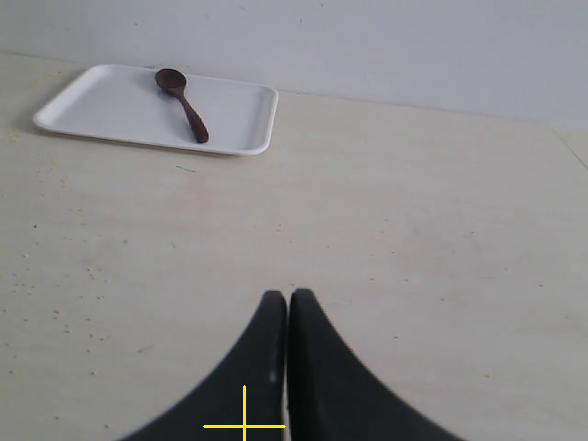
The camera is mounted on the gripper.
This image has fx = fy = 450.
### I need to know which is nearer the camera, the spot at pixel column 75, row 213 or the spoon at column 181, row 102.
spot at pixel column 75, row 213

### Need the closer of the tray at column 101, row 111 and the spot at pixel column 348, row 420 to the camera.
spot at pixel column 348, row 420

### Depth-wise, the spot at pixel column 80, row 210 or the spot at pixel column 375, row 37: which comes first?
spot at pixel column 80, row 210

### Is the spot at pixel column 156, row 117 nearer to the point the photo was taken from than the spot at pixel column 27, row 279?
No

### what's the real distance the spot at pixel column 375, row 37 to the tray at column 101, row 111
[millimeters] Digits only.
366

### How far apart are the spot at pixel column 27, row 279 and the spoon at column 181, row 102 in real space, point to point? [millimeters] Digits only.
303

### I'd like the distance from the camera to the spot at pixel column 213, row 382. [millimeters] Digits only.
75

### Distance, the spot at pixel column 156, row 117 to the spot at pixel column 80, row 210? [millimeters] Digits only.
185

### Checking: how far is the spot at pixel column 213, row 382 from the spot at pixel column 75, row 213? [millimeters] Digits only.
372

